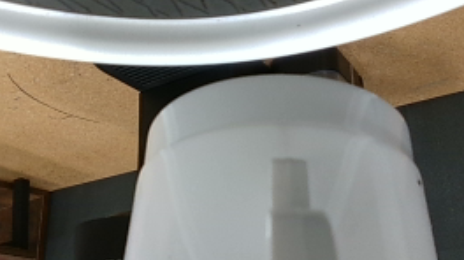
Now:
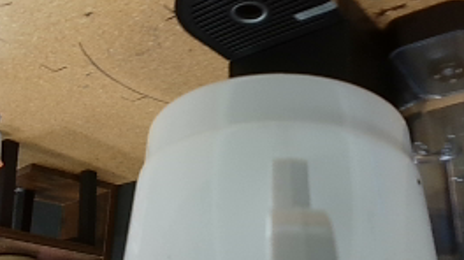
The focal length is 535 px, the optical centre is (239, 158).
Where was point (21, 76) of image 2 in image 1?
out of view
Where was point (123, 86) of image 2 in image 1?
[50, 108]
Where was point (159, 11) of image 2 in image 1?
hidden
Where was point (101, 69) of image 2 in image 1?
[28, 94]
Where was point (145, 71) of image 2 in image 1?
[68, 95]
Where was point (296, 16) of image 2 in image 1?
hidden
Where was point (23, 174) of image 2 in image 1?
out of view
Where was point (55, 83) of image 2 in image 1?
out of view
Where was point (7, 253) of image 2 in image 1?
out of view
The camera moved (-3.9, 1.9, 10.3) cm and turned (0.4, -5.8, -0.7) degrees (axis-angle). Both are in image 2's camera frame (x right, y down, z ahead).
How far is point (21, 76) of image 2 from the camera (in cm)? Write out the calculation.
In image 1: out of view, so can't triangulate
Depth ~ 59.8 cm
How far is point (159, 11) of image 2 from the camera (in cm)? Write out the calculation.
In image 1: hidden, so can't triangulate
Depth ~ 47.5 cm
